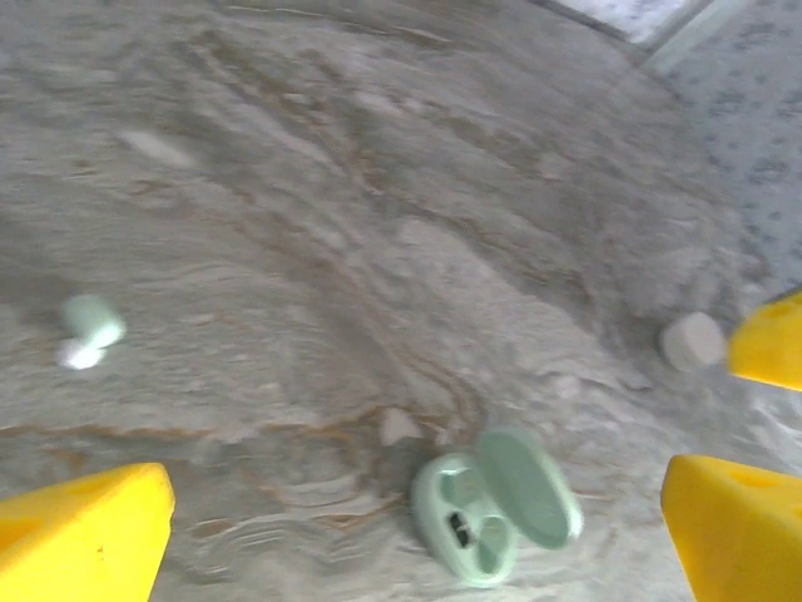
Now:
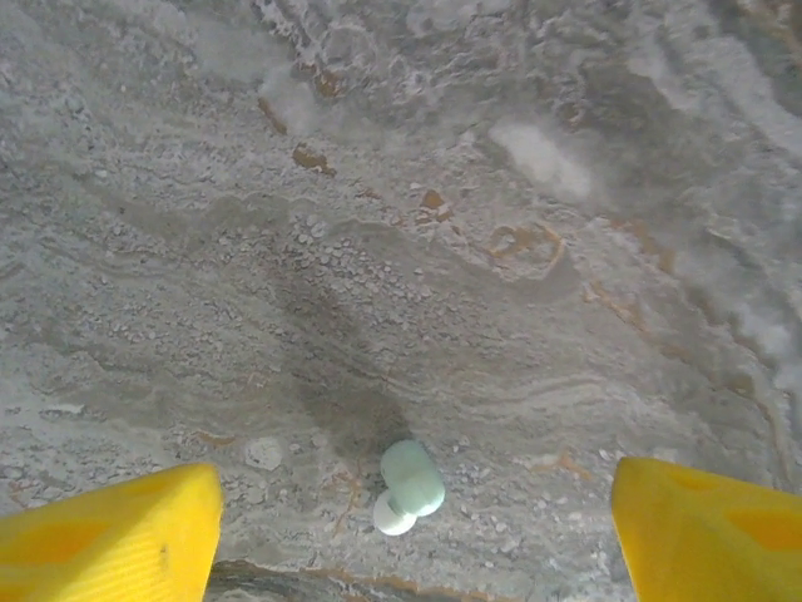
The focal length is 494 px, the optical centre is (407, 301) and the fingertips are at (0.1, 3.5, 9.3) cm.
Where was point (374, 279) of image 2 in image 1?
[42, 205]
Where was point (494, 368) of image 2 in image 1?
[149, 258]
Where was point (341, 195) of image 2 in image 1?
[12, 158]
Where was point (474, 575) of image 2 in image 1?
[168, 413]
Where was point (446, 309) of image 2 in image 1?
[104, 223]
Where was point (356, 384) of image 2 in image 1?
[35, 272]
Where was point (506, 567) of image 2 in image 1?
[196, 403]
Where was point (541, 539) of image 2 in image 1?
[220, 378]
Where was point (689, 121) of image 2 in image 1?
[239, 135]
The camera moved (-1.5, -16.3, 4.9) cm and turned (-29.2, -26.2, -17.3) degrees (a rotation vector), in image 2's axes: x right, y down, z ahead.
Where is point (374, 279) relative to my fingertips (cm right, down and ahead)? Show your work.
Same point in image 1: (42, 205)
Lens distortion: small
With the camera's turn undone = (42, 205) rotated by (29.2, 26.2, 17.3) degrees = (347, -149)
Shift in y = -149 − 279 = -428 px
Pixels from centre = -149 − 301 = -450 px
Depth = (focal length × move down − pixels from centre × move ahead) ÷ shift = (494 × (-16.3) − (-450) × 4.9) ÷ (-428) = (-8052.2 − (-2205)) ÷ (-428) = -5847.2 ÷ (-428) = 13.7 cm
Right of the camera = (x − centre x) × depth ÷ focal length = (374 − 407) × 13.7 ÷ 494 = -0.9 cm
Down from the camera = (y − centre y) × depth ÷ focal length = (279 − 301) × 13.7 ÷ 494 = -0.6 cm
Offset = (right, down, depth) − fingertips = (-0.9, -0.6, 13.7) − (0.1, 3.5, 9.3) = (-1.0, -4.1, 4.4) cm
Between the fingers? no
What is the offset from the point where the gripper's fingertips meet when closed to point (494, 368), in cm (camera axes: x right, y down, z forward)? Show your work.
Same point in image 1: (149, 258)
Lens distortion: small
With the camera's turn undone = (149, 258) rotated by (29.2, 26.2, 17.3) degrees = (437, -64)
Shift in y = -64 − 368 = -432 px
Pixels from centre = -64 − 301 = -365 px
Depth = (focal length × move down − pixels from centre × move ahead) ÷ shift = (494 × (-16.3) − (-365) × 4.9) ÷ (-432) = (-8052.2 − (-1788.5)) ÷ (-432) = -6263.7 ÷ (-432) = 14.5 cm
Right of the camera = (x − centre x) × depth ÷ focal length = (494 − 407) × 14.5 ÷ 494 = 2.6 cm
Down from the camera = (y − centre y) × depth ÷ focal length = (368 − 301) × 14.5 ÷ 494 = 2.0 cm
Offset = (right, down, depth) − fingertips = (2.6, 2.0, 14.5) − (0.1, 3.5, 9.3) = (2.5, -1.5, 5.2) cm
Between the fingers? no
